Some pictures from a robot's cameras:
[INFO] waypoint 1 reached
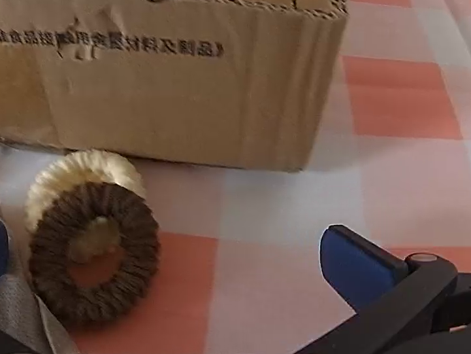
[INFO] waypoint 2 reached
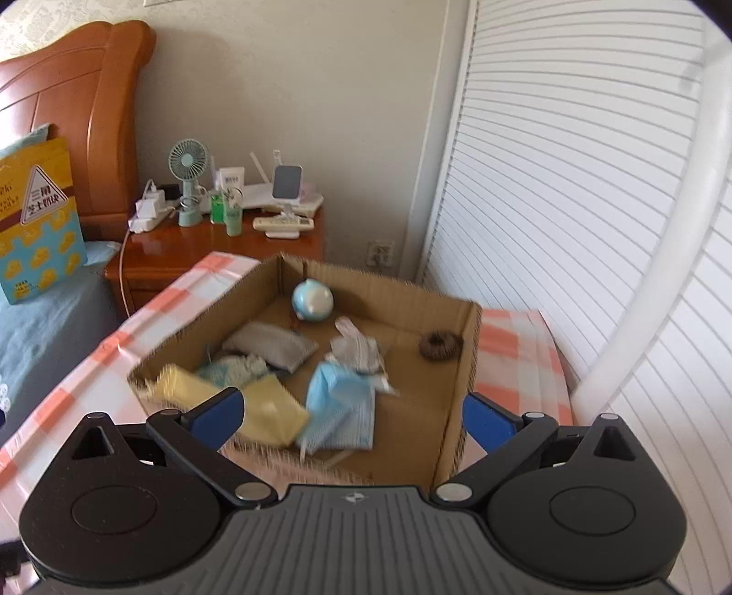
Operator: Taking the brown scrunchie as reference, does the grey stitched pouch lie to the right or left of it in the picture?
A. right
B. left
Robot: B
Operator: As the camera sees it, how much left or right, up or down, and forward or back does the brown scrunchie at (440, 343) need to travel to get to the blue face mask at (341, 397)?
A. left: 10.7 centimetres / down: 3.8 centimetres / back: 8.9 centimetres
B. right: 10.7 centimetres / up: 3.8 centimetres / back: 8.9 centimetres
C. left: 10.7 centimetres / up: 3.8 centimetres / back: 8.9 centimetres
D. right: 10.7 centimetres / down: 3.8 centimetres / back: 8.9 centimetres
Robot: A
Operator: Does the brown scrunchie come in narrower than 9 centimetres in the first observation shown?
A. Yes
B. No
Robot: A
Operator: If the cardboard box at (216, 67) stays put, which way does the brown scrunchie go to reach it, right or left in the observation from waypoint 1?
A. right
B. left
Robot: A
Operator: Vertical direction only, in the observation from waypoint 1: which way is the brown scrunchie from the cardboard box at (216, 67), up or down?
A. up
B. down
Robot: B
